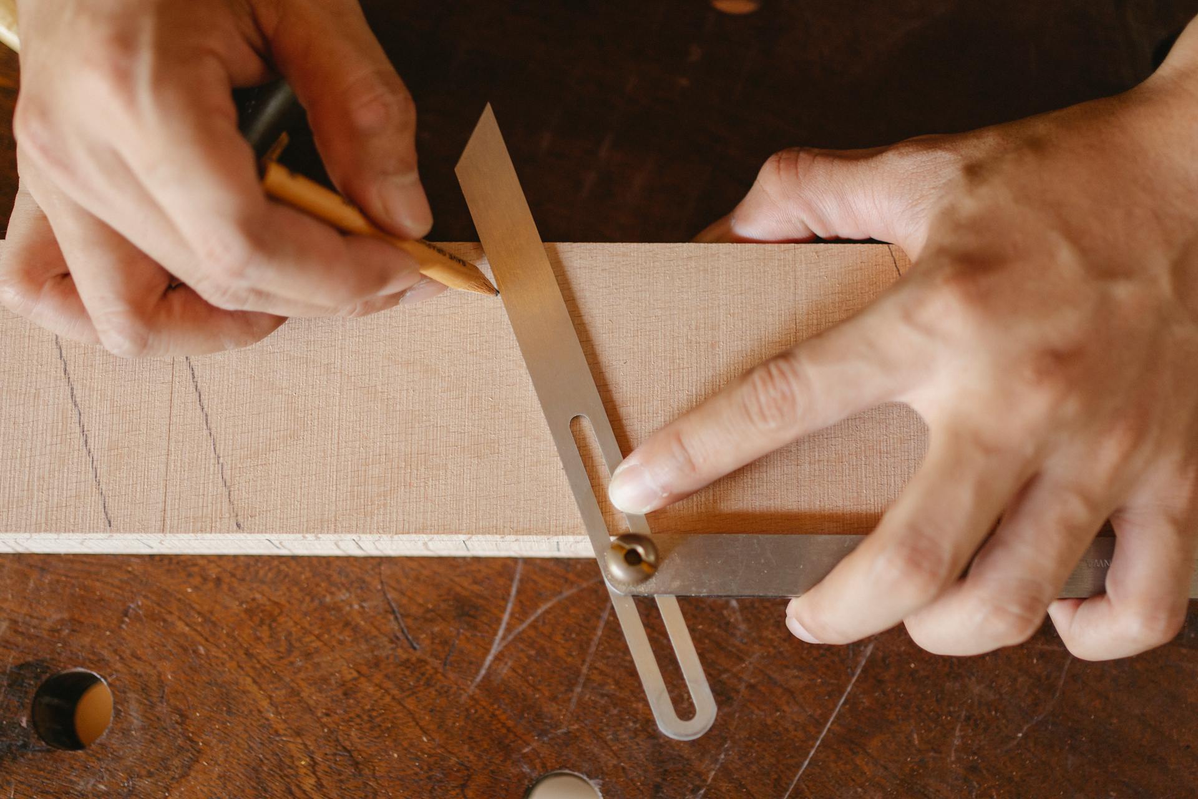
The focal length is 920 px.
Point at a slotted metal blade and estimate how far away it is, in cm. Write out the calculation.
Location: (567, 398)
Edge pixels: (476, 130), (691, 738)
Size in the image = √((691 - 476)² + (738 - 130)²) = 645 px
Real size ≈ 17.3 cm
Depth = focal length × real size / size in the image = 920 × 17.3 / 645 = 24.7 cm
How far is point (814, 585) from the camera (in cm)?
23.3
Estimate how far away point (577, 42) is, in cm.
33.7
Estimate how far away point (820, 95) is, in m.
0.330
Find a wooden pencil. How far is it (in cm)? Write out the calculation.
Location: (363, 225)
Edge pixels: (262, 173), (497, 293)
Size in the image = √((497 - 262)² + (293 - 173)²) = 264 px
Real size ≈ 6.0 cm
Depth = focal length × real size / size in the image = 920 × 6.0 / 264 = 20.9 cm
